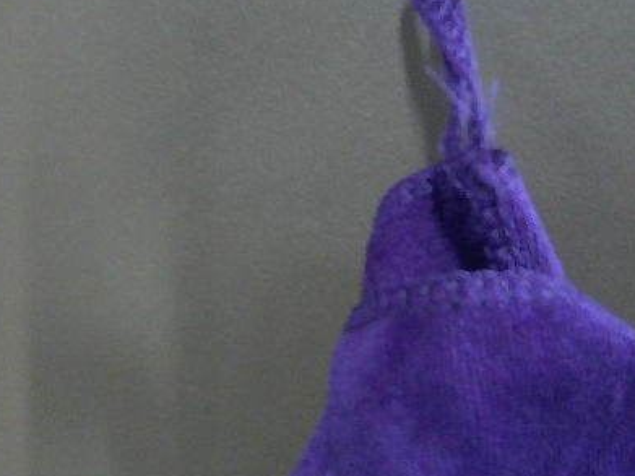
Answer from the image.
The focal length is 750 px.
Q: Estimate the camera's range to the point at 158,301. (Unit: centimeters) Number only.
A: 15.9
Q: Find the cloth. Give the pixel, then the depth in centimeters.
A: 497,455, 13.1 centimetres
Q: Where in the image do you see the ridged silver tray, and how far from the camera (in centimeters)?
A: can't see any ridged silver tray
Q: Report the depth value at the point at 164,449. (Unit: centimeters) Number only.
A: 16.0
